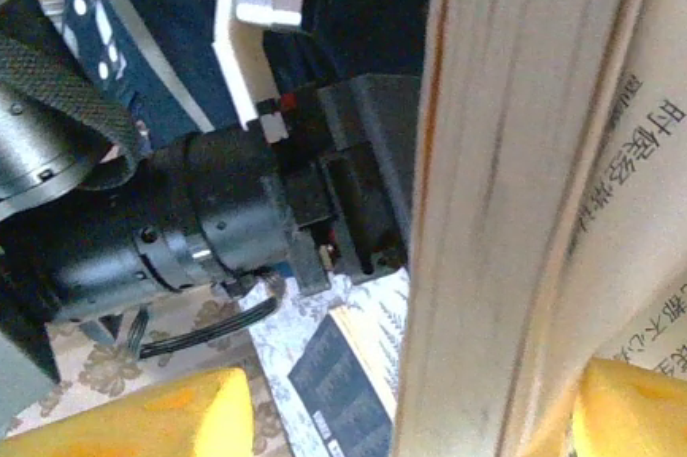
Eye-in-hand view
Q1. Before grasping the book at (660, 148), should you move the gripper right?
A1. yes

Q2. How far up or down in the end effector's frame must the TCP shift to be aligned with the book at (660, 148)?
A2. up 3.3 cm

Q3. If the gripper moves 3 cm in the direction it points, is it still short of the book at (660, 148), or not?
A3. no

